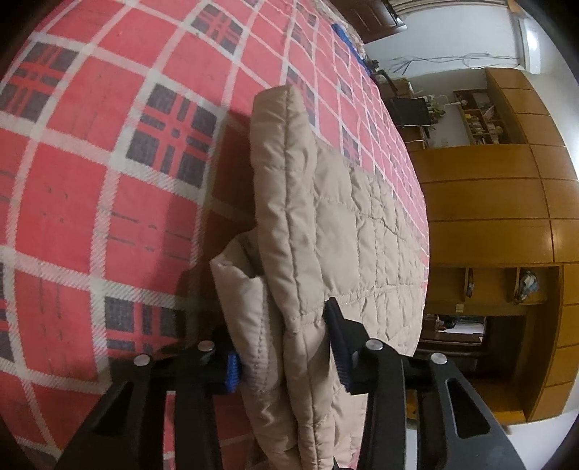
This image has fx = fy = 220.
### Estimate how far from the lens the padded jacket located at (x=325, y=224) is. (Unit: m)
0.130 meters.

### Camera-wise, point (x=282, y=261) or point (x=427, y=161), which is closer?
Point (x=282, y=261) is the nearer one.

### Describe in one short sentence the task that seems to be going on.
A gripper seems to be handling or folding a beige garment laid out on a flat surface.

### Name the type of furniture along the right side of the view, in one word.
Cabinets

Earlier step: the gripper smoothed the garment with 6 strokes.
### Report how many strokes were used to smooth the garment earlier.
6 strokes

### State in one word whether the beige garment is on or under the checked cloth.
On

